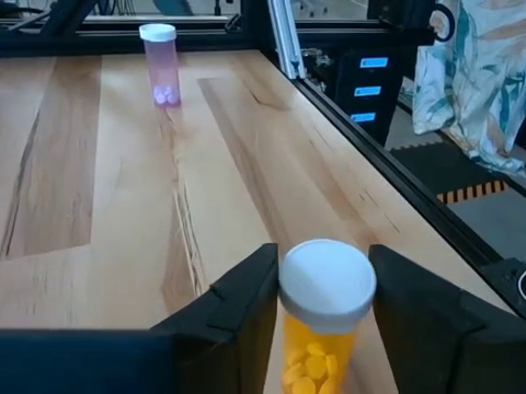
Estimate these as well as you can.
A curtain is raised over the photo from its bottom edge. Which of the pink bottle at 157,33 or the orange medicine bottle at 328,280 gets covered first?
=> The orange medicine bottle
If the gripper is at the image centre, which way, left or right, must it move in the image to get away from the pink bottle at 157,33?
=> Right
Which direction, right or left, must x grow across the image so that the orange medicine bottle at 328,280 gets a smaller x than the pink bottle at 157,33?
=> Left
